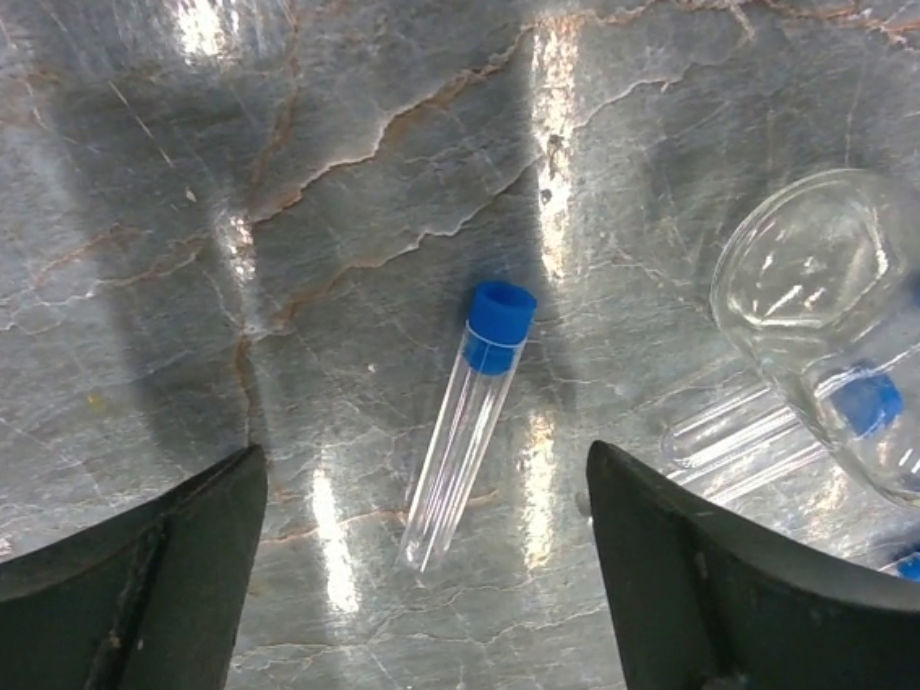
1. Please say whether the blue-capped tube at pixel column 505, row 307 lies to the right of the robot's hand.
Yes.
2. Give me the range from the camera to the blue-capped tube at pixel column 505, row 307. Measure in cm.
Approx. 12.9 centimeters.
